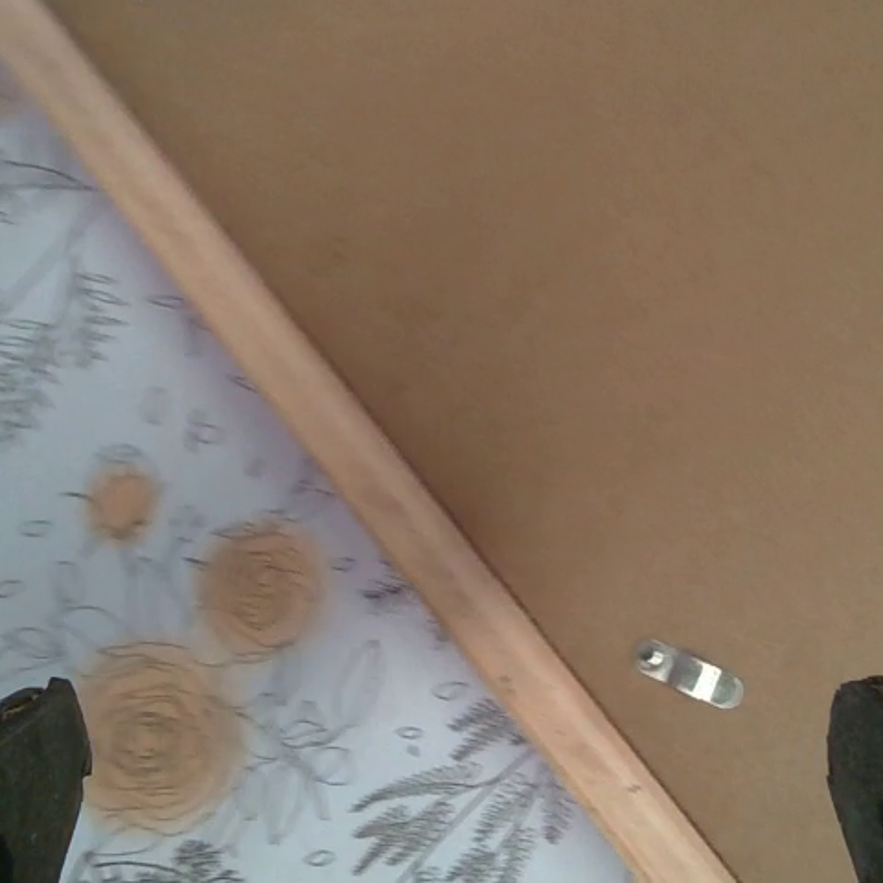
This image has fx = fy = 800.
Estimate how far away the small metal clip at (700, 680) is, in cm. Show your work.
True span: about 2.4 cm
Edges: (636, 650), (739, 698)
Apparent span = sqrt((739 - 636)^2 + (698 - 650)^2) = 114 px
Distance = focal length * true span / apparent span = 800 * 2.4 / 114 = 16.8 cm
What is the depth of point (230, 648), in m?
0.180
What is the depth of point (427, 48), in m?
0.187
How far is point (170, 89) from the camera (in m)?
0.189
